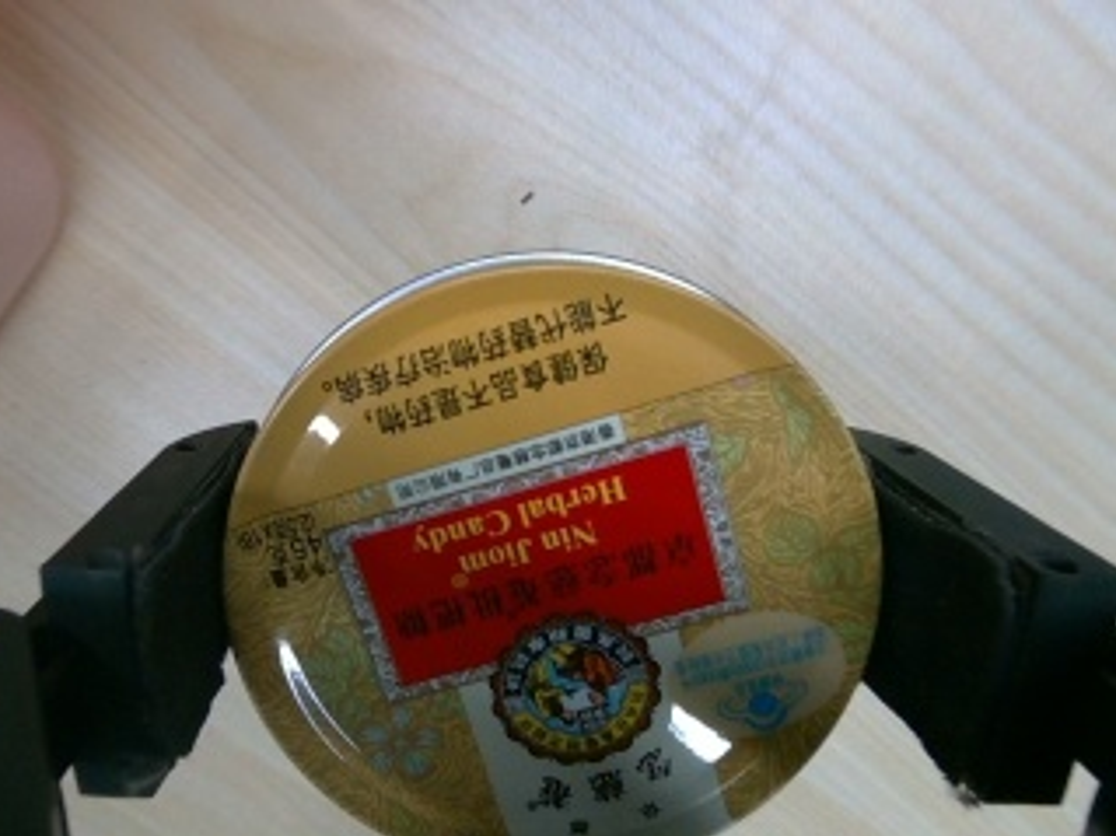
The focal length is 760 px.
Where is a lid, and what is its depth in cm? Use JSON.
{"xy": [554, 575], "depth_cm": 6.8}
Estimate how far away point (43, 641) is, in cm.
6.3
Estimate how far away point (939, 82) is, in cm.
16.6
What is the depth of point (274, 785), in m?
0.192
